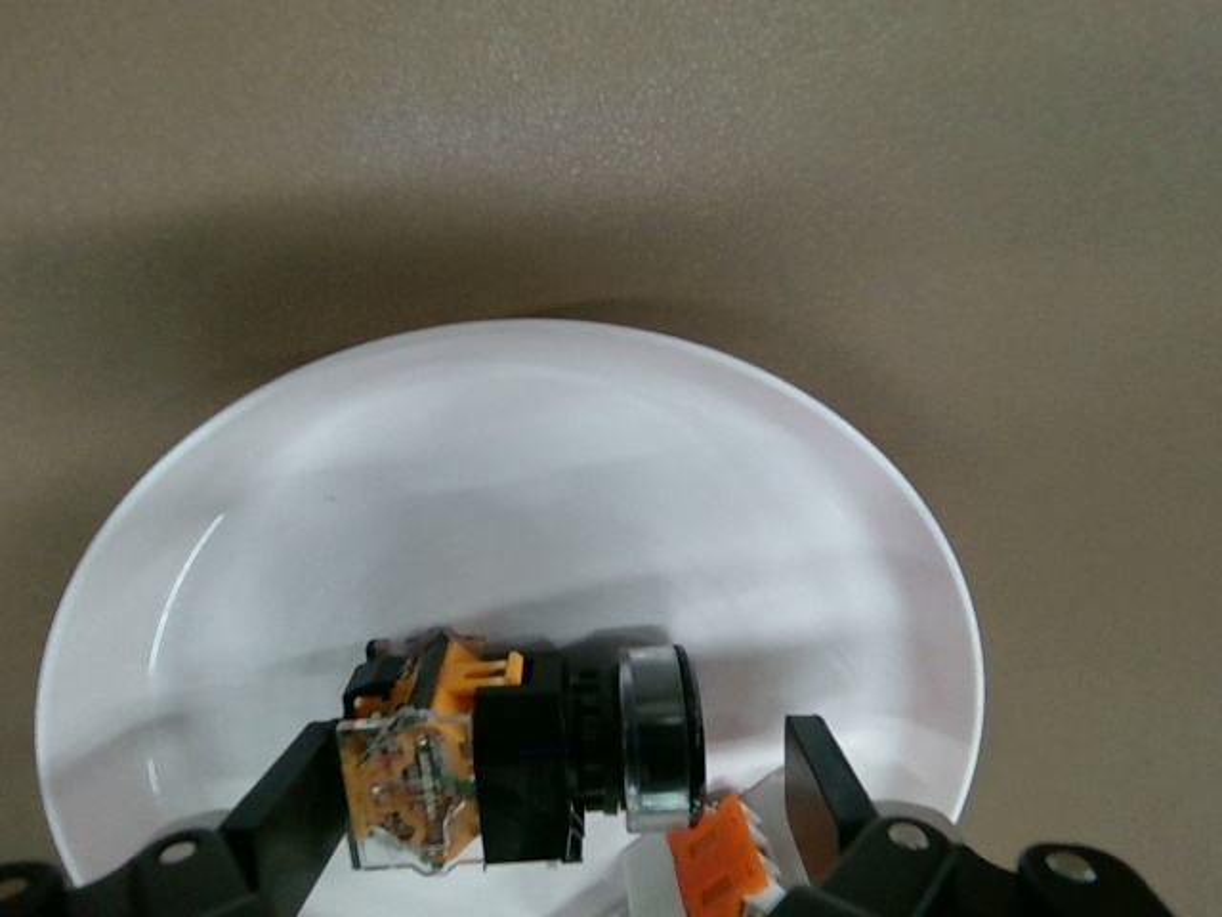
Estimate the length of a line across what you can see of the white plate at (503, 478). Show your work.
True span ≈ 16.7 cm
Edge pixels: (58, 618), (949, 551)
Span in pixels = √((949 - 58)² + (618 - 551)²) = 894 px
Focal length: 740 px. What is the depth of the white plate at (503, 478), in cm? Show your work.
Distance = focal length · true span / span in pixels = 740 · 16.7 / 894 = 13.8 cm
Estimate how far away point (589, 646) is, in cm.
16.1
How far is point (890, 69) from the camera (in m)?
0.134
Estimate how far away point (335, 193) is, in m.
0.129
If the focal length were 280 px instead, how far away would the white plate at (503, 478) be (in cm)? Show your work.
Distance = focal length · true span / span in pixels = 280 · 16.7 / 894 = 5.2 cm
